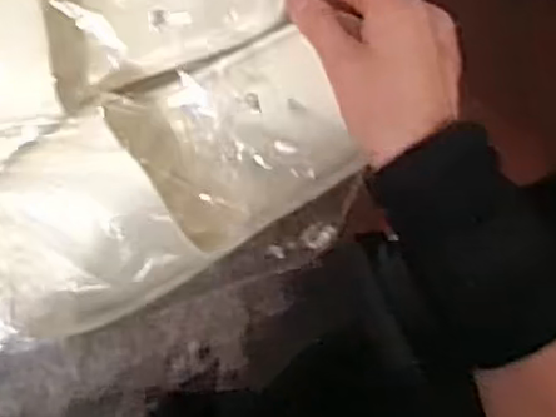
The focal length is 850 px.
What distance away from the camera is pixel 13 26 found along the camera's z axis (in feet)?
1.42

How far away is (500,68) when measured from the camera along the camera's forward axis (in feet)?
2.33

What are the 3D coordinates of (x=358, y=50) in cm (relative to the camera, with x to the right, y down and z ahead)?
(3.8, -8.0, 44.4)

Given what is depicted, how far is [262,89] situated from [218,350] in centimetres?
16.7

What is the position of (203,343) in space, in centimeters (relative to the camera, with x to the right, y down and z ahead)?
(-4.8, 8.3, 53.3)

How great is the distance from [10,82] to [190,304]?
0.18 m

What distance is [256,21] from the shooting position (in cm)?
47.8

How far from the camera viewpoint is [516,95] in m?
0.71

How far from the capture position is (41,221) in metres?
0.44

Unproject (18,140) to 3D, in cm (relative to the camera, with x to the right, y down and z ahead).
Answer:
(-15.7, -4.0, 49.3)

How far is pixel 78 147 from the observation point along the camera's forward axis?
433 millimetres

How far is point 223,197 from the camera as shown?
483 mm

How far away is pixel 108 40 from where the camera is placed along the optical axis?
17.62 inches

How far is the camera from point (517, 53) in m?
0.70
